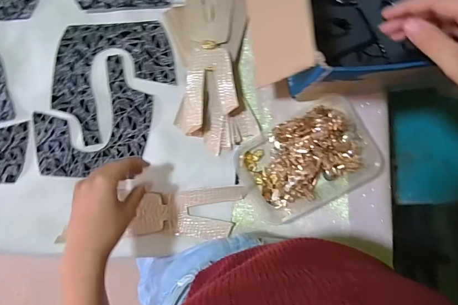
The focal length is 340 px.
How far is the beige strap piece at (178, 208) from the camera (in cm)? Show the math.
Opposite edges: (127, 230), (233, 223)
Actual size ≈ 15.6 cm
Size in the image = √((233 - 127)² + (230 - 223)²) = 106 px
Depth = focal length × actual size / size in the image = 340 × 15.6 / 106 = 50.0 cm
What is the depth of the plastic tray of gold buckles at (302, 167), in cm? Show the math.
Opposite edges: (248, 193), (367, 129)
Actual size ≈ 18.7 cm
Size in the image = √((367 - 248)² + (193 - 129)²) = 135 px
Depth = focal length × actual size / size in the image = 340 × 18.7 / 135 = 47.1 cm
